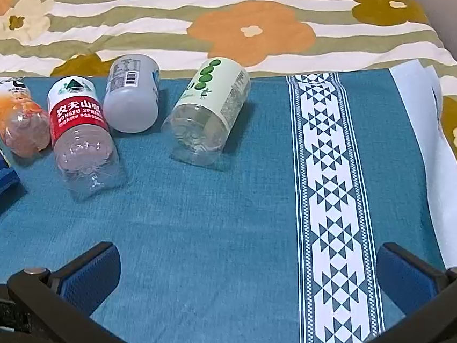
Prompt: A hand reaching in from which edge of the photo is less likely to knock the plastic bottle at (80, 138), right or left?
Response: right

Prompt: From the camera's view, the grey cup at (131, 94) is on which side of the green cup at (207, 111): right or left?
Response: left

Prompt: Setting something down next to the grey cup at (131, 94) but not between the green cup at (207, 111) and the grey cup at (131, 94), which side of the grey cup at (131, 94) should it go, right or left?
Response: left

